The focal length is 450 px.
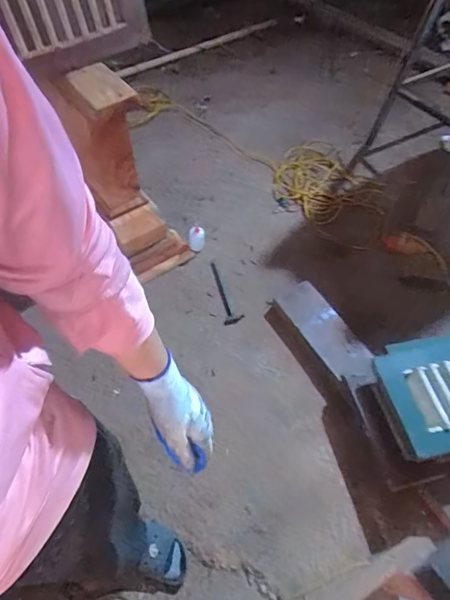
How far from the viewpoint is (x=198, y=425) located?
0.56m

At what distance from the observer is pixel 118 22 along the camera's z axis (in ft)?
3.74

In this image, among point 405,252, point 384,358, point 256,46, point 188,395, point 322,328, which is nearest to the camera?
point 188,395

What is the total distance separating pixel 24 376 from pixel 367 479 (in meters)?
1.11

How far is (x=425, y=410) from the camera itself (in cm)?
117.7

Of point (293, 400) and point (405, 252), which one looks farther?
point (405, 252)

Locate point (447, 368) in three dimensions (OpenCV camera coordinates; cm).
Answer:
(61.0, 18.8, 124.5)

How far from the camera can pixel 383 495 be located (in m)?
1.19

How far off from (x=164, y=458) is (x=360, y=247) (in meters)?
1.01

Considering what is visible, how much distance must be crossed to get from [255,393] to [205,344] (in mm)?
220

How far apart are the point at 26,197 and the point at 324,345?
1.23m

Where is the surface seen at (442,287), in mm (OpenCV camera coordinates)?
(750, -42, 1569)

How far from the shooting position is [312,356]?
4.544 feet

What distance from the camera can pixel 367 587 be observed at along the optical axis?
1.06 meters

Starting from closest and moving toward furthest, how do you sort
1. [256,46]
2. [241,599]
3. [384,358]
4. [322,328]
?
[241,599] < [384,358] < [322,328] < [256,46]

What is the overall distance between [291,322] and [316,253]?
0.38m

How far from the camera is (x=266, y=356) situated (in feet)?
4.64

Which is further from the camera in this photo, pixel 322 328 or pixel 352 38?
pixel 352 38

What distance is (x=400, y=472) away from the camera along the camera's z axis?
46.81 inches

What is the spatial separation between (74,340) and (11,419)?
0.361 feet

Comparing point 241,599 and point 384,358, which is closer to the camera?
point 241,599

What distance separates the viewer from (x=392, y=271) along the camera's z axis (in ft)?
5.31

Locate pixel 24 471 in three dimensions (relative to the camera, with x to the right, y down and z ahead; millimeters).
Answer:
(-167, 143, 379)
